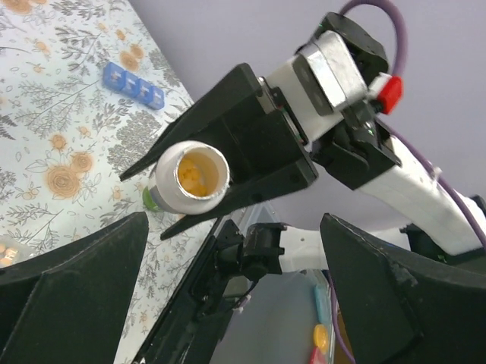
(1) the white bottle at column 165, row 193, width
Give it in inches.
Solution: Around 1.9 in across.
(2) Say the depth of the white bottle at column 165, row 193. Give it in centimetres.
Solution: 17.9 cm, roughly.
